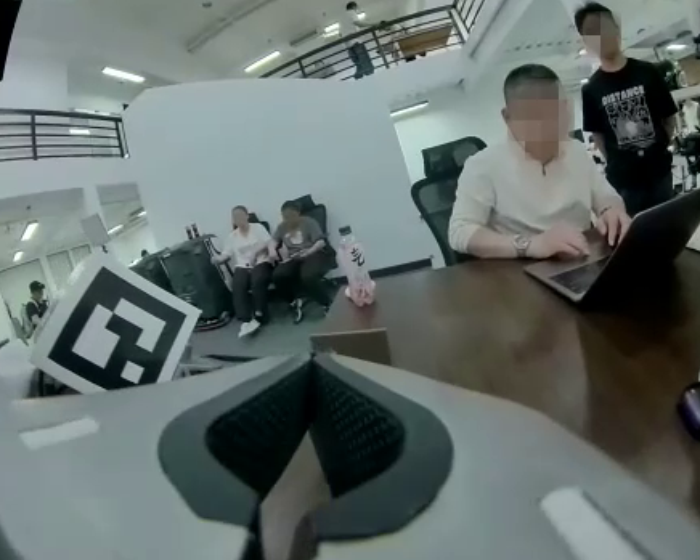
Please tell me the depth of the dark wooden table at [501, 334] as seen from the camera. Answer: 39.5 centimeters
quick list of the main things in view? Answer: Table, laptop, bottle, black-and-white marker, office chairs, several people, railings, gripper
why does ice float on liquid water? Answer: Water expands as it freezes, so ice is less dense than the liquid.
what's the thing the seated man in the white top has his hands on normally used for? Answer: It's a laptop, used for computing work like typing, browsing and running software.
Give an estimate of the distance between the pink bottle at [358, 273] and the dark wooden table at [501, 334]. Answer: 34.5 centimeters
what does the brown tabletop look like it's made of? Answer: Dark wood or wood veneer
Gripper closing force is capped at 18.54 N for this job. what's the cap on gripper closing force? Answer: The closing force is capped at 18.54 N.
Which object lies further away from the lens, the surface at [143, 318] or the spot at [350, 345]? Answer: the spot at [350, 345]
